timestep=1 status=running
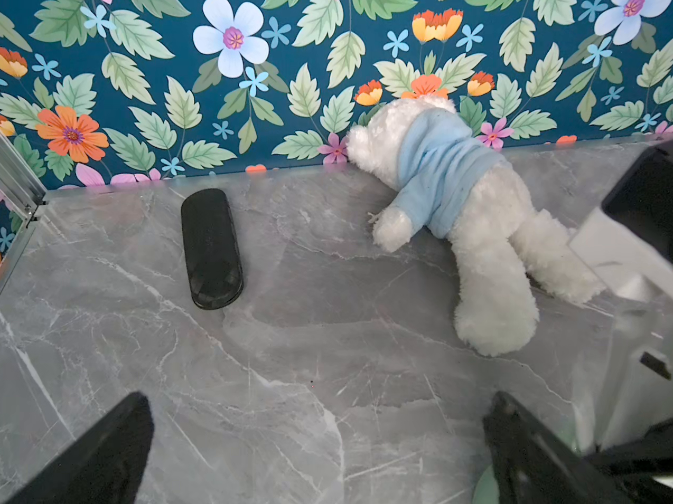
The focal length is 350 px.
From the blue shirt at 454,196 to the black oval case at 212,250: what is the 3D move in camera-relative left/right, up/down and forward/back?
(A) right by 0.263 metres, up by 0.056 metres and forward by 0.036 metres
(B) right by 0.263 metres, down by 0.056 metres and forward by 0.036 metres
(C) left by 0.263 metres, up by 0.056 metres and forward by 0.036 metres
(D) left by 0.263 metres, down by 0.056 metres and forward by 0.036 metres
(D) left by 0.263 metres, down by 0.056 metres and forward by 0.036 metres
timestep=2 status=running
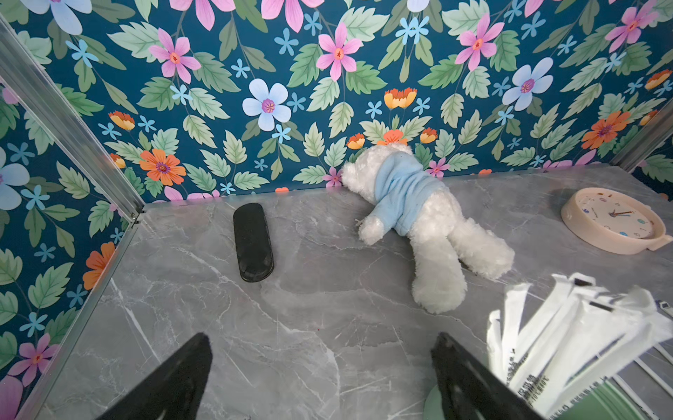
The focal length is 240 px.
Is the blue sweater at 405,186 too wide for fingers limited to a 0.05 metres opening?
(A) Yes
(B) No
(A) Yes
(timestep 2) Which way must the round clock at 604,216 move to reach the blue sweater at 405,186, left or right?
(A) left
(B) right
(A) left
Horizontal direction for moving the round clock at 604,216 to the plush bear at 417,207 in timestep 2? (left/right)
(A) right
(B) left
(B) left
